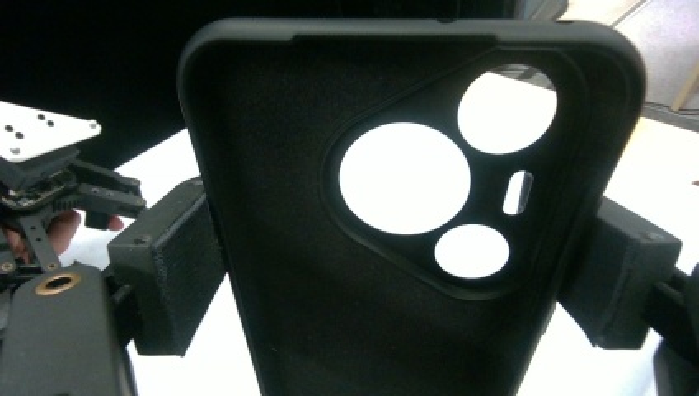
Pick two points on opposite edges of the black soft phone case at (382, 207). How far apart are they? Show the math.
Physical span ≈ 8.1 cm
Edge pixels: (213, 207), (595, 207)
Span in pixels = 595 - 213 = 382 px
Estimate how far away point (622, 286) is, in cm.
7.0
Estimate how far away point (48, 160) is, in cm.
25.0
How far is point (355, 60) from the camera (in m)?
0.064
